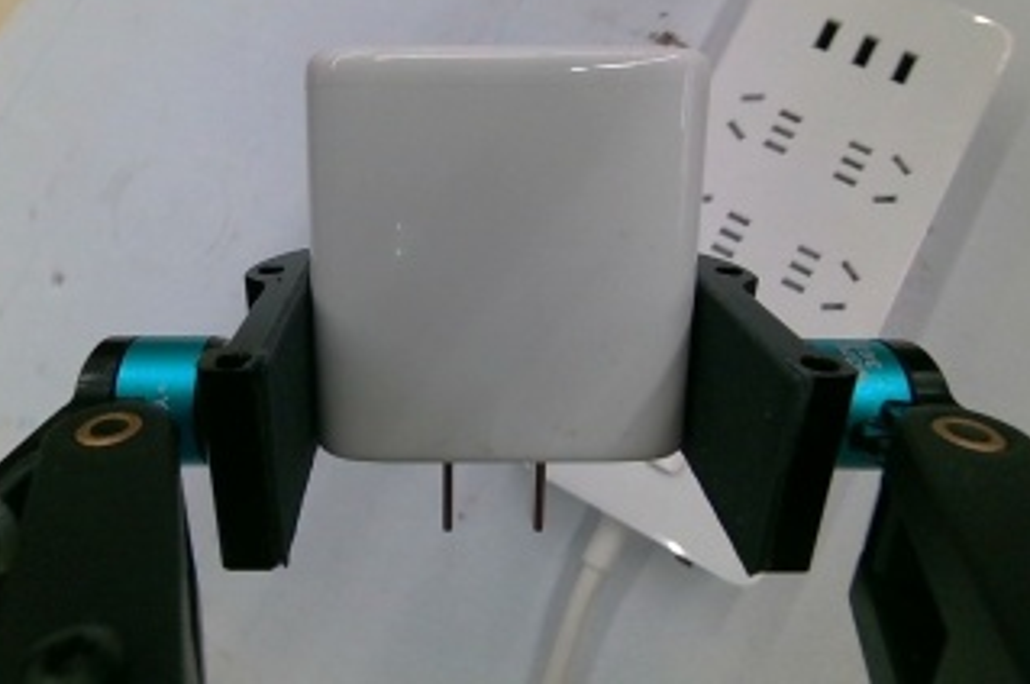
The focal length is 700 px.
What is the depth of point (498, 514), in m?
0.252
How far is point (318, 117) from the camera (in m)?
0.088
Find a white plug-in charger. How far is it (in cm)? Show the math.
Pixel: (508, 159)
Endpoints: (506, 50), (506, 459)
Size in pixels = 459 - 50 = 409 px
Real size ≈ 5.3 cm
Distance = focal length * real size / size in pixels = 700 * 5.3 / 409 = 9.1 cm
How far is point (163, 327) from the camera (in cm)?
27.8
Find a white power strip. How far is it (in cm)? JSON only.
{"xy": [860, 66], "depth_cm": 24.6}
